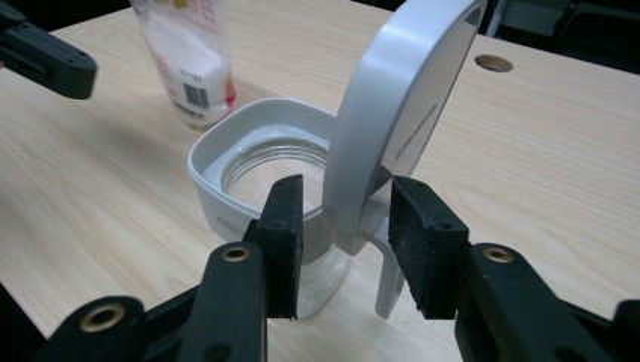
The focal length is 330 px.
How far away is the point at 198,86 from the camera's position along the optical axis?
0.27m

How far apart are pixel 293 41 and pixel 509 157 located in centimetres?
32.1

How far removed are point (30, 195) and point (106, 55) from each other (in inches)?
9.73

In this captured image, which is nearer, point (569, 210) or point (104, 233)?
point (104, 233)

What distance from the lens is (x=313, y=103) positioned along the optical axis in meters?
0.36

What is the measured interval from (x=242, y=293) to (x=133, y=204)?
24.4 cm

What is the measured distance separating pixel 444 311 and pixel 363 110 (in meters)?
0.05

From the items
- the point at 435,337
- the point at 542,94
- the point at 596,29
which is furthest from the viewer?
the point at 596,29

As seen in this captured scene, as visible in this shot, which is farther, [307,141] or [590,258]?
[590,258]

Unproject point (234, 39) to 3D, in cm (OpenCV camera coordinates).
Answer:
(-12.1, -20.1, 46.7)

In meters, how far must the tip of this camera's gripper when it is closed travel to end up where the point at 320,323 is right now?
0.12

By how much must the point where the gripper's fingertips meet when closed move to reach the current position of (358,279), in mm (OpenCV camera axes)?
(17, 60, 108)

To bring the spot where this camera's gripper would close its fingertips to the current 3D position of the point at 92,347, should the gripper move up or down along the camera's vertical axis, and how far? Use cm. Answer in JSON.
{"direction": "down", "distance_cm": 1.8}

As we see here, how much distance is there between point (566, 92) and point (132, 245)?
48.6cm

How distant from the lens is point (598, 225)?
25.7 centimetres

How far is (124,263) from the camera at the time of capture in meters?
0.23

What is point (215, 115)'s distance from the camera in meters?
0.30

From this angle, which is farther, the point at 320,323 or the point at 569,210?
the point at 569,210

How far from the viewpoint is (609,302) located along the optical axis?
0.21m

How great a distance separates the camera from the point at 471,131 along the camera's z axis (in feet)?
1.10

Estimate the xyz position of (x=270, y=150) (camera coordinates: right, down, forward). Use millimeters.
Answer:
(-27, -17, 180)

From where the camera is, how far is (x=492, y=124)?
1.132 ft

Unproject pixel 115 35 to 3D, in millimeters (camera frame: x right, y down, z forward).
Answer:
(-294, -210, 470)

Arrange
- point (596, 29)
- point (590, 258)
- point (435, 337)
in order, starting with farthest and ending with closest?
point (596, 29), point (590, 258), point (435, 337)

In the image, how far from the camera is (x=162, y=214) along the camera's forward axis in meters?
0.25

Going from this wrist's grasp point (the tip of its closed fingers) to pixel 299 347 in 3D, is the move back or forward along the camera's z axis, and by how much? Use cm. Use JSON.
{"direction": "forward", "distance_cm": 7.8}

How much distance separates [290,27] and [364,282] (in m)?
0.42
